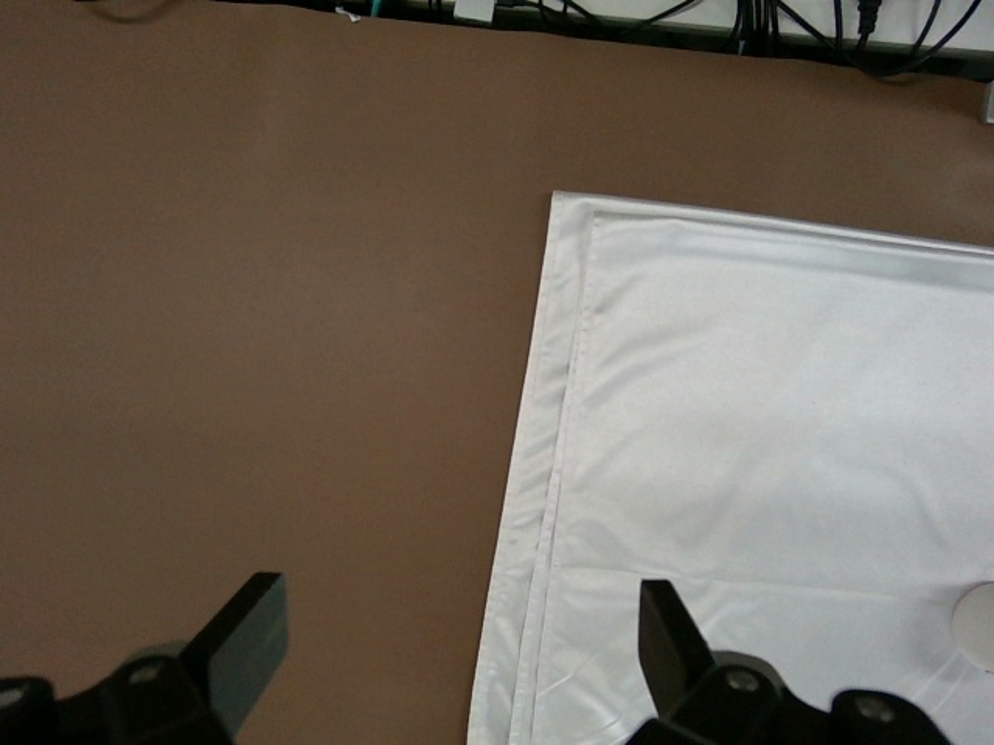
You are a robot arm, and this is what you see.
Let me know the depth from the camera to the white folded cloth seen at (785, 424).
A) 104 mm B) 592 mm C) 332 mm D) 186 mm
B
